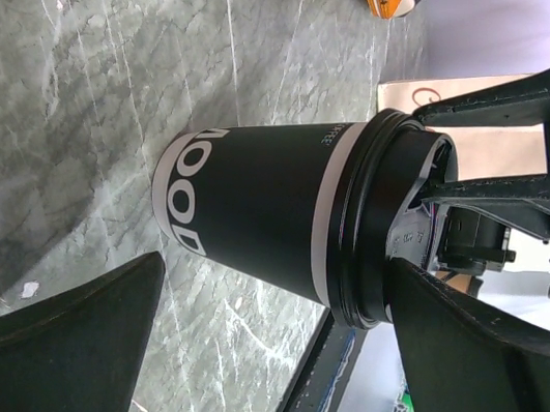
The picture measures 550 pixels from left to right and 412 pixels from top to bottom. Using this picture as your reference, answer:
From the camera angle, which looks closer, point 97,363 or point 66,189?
point 97,363

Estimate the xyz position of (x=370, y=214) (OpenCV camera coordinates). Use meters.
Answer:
(0.031, 0.003, 0.129)

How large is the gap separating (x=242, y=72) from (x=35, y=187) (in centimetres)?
13.6

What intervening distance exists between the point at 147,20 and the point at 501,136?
355 mm

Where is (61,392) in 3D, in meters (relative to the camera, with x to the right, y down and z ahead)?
(-0.045, 0.040, 0.086)

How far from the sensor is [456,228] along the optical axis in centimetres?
48.6

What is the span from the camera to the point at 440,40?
64.4 cm

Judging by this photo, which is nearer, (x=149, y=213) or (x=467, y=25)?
(x=149, y=213)

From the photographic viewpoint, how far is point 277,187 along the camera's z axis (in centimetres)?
14.7

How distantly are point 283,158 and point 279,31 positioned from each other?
15.2 cm

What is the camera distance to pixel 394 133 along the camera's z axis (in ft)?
0.46

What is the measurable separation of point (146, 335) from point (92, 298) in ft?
0.14

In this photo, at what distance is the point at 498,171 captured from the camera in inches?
15.68

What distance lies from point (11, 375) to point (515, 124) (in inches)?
7.77

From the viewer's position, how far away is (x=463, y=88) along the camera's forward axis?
40.2cm

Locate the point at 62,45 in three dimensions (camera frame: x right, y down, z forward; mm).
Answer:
(-78, -59, 152)

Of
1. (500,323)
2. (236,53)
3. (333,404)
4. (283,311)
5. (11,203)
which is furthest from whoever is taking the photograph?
(333,404)

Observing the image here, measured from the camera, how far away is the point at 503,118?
16.6 centimetres

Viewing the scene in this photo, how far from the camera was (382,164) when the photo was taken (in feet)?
0.44

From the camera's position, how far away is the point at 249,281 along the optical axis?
0.929ft

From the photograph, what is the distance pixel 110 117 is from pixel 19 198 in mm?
49

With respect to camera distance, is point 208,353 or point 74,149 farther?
point 208,353

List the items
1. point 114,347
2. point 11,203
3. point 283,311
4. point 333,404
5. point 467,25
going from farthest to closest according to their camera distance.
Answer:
point 467,25 → point 333,404 → point 283,311 → point 11,203 → point 114,347
